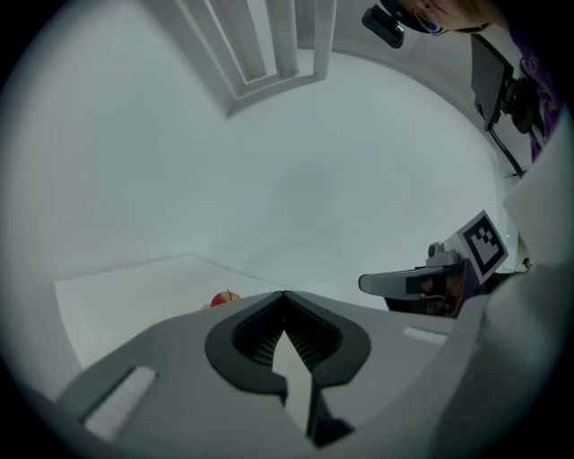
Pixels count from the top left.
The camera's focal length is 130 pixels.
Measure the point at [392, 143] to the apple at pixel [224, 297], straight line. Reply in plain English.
A string stretched from the point at [392, 143] to the apple at pixel [224, 297] would measure 100.2 centimetres.
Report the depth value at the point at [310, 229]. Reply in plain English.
In camera coordinates, the point at [310, 229] has a depth of 59.0 centimetres.
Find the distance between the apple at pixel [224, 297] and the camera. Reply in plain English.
From the lens, the apple at pixel [224, 297] is about 27.7 centimetres away.
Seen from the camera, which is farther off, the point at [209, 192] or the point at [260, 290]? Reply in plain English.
Looking at the point at [209, 192] and the point at [260, 290], the one further back is the point at [209, 192].
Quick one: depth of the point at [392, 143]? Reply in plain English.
The point at [392, 143] has a depth from the camera of 56.3 centimetres.
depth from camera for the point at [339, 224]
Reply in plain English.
The camera's distance to the point at [339, 224] comes out to 58.0 centimetres.
